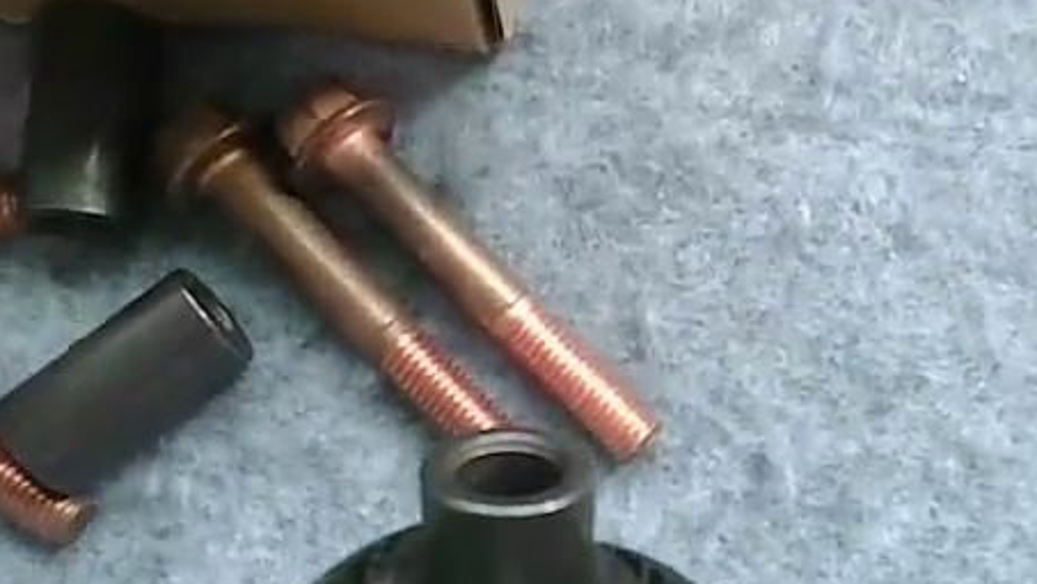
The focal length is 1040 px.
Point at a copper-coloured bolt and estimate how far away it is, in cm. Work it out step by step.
Pixel: (330, 133)
Edges: (299, 107), (656, 420)
Size in the image = √((656 − 299)² + (420 − 107)²) = 475 px
Actual size ≈ 7.1 cm
Distance from the camera = focal length × actual size ÷ size in the image = 1040 × 7.1 ÷ 475 = 15.5 cm
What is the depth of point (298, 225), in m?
0.159
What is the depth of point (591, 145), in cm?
17.0
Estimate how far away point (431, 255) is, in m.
0.159
